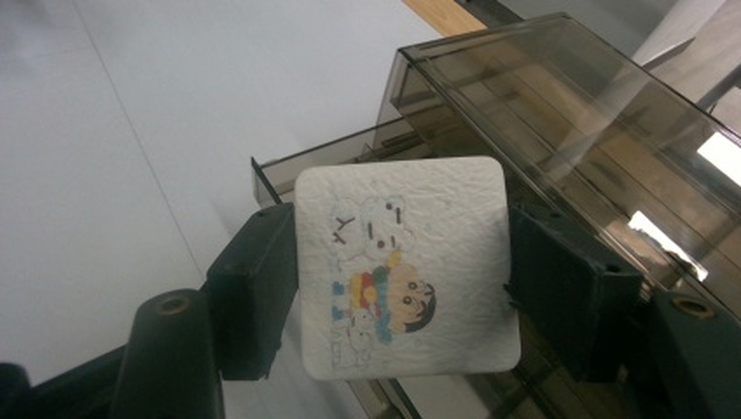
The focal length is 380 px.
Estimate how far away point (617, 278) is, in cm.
6.1
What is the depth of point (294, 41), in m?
0.346
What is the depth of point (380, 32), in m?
0.377
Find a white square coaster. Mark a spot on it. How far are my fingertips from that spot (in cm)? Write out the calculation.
Where the fingertips would meet: pixel (399, 231), depth ~ 11.2 cm
White square coaster: pixel (402, 226), depth ~ 8.8 cm
Forward = object depth - fingertip depth = 8.8 - 11.2 = -2.4 cm
Right of the fingertips ~ -0.1 cm
Down from the fingertips ~ -0.3 cm
Straight-line distance = sqrt(forward**2 + right**2 + down**2) = sqrt((-2.4)**2 + (-0.1)**2 + (-0.3)**2) = 2.4 cm
